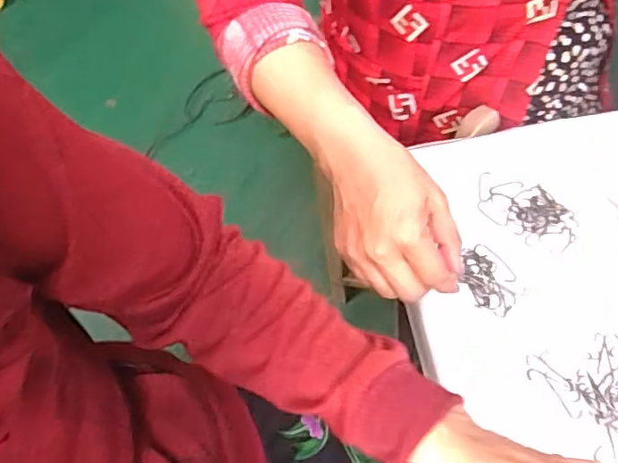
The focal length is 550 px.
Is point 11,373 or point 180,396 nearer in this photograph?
point 11,373

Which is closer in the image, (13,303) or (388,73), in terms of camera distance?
(13,303)

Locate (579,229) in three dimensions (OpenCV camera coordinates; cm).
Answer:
(24.7, -0.2, 47.1)

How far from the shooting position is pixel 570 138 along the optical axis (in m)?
0.518

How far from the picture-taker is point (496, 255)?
468 millimetres

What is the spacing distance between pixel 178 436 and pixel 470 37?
446 millimetres

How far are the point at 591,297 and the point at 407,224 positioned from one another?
216mm

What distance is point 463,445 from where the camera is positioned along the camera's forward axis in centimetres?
26.7

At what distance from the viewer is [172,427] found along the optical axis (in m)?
0.376

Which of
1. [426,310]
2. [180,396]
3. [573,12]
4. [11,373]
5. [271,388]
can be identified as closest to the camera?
[11,373]

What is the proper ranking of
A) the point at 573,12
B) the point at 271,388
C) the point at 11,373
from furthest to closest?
1. the point at 573,12
2. the point at 271,388
3. the point at 11,373

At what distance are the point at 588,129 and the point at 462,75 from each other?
0.466 feet

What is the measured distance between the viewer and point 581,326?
423 mm

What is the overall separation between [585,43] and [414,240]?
1.312 feet

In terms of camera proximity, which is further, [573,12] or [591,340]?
[573,12]

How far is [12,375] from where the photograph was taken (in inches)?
8.52

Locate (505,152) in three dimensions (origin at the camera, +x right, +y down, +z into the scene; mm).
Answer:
(194, -78, 524)

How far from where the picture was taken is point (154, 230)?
1.008 feet

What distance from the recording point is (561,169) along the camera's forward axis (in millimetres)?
504

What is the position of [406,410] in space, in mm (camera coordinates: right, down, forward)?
(52, 95, 281)

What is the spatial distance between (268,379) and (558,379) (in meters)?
0.234

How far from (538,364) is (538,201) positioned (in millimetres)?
159

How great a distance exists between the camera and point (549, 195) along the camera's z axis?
19.49 inches
